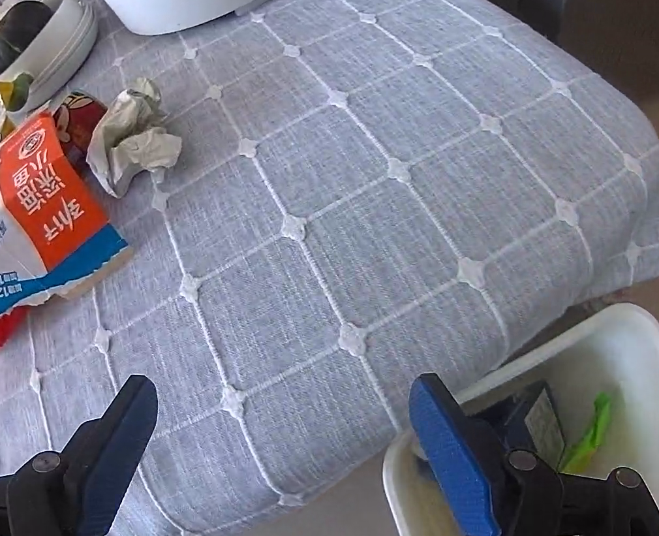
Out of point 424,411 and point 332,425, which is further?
point 332,425

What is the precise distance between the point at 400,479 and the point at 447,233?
0.145 m

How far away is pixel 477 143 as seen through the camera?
225mm

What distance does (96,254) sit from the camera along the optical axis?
228 millimetres

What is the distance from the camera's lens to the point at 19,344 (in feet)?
0.773

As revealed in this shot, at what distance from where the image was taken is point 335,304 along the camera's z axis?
20.7cm

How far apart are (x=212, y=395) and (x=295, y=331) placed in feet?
0.187

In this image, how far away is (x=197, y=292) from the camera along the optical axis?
224 mm

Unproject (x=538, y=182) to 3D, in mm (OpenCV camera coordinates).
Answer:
(123, -49, 208)

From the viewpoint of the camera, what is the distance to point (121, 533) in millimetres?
188

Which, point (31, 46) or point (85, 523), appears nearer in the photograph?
point (85, 523)

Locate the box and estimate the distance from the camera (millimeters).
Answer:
(34, 206), 200 millimeters

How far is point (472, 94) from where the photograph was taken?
23.8 centimetres

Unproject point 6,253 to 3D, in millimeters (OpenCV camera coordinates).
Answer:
(-207, -10, 199)

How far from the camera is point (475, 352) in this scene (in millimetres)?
189

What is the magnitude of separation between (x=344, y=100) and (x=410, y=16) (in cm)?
11.1

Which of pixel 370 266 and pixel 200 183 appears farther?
pixel 200 183

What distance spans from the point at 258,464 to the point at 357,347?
0.078 m
